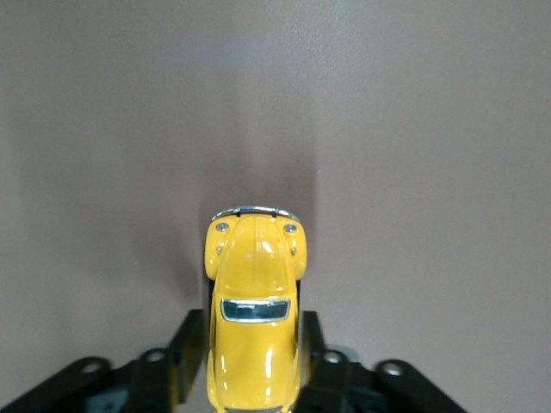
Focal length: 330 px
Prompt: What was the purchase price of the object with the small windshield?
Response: The purchase price cannot be determined from the photo.

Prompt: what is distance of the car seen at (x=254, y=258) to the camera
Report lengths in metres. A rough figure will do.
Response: 0.14 m

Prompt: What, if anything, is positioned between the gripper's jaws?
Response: A yellow toy car is positioned between the gripper's jaws.

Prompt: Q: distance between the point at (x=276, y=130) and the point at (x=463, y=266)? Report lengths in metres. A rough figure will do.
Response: 0.13 m

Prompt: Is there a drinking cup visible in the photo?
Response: No, there is not.

